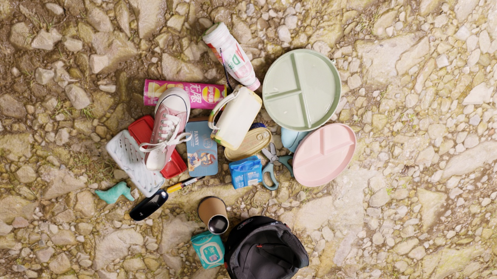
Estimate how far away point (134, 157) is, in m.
0.963
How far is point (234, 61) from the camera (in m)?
0.901
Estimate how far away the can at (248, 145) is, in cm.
104.2
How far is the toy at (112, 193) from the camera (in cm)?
103.7
